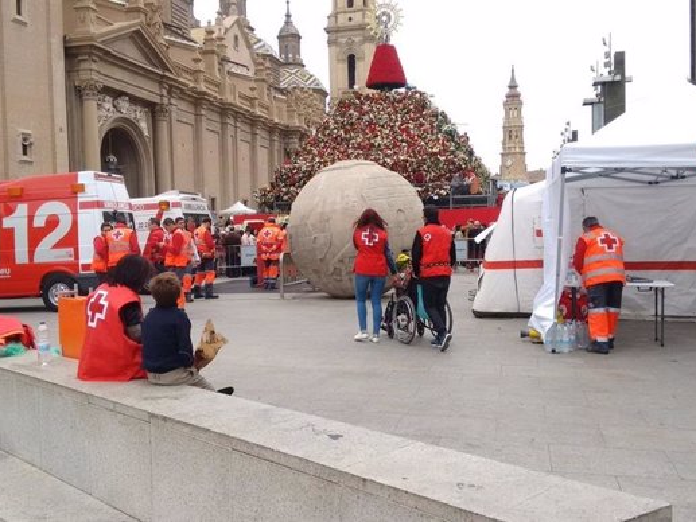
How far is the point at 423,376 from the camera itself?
8312 mm

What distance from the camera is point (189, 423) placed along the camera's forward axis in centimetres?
370

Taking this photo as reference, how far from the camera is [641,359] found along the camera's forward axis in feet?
30.0

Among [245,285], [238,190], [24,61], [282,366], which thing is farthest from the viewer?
[238,190]

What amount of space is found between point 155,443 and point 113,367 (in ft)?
3.54

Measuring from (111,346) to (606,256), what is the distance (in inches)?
273

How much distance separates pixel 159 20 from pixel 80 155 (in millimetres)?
14072

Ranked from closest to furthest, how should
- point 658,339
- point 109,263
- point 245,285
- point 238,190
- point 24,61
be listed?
point 658,339 < point 109,263 < point 245,285 < point 24,61 < point 238,190

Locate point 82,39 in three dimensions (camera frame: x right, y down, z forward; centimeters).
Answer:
(-1160, -969, 3356)

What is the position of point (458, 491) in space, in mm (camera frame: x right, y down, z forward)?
(382, 800, 2681)

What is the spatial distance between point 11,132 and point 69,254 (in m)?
15.7

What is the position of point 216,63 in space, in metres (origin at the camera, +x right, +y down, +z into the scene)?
(-9.03, -13.49, 52.64)

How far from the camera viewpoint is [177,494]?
3760mm

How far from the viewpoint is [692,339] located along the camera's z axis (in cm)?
1057

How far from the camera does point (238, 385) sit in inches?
314

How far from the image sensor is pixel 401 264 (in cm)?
1123

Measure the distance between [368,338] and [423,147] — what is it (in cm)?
1686

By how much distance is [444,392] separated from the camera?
749 cm

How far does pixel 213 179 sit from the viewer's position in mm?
51139

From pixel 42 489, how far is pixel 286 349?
5.67m

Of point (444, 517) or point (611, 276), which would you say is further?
point (611, 276)

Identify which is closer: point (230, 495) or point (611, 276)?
point (230, 495)

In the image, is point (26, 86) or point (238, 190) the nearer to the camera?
point (26, 86)
